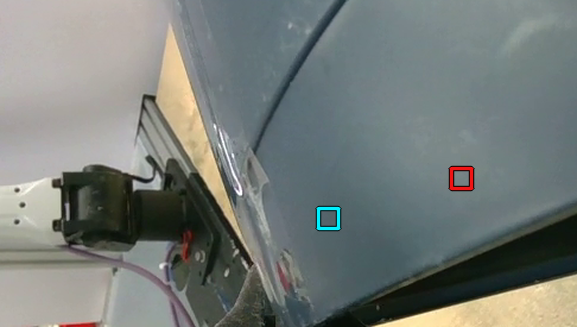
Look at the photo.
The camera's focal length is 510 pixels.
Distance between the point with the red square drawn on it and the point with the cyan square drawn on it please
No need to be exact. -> About 1 in
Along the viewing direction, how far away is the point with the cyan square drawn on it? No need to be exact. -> About 4 in
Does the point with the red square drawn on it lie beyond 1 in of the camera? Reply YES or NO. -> YES
